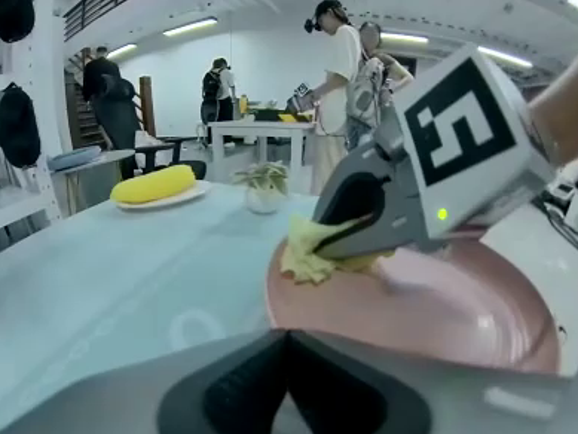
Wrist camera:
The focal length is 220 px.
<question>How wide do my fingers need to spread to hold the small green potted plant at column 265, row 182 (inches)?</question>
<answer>2.9 inches, roughly.</answer>
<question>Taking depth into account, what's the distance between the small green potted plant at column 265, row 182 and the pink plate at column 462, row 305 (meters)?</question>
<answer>I'd say 0.273 meters.</answer>
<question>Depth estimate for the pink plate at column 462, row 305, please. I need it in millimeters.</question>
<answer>That's 169 millimeters.</answer>
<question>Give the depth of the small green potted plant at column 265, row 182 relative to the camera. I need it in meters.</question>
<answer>Somewhere near 0.308 meters.</answer>
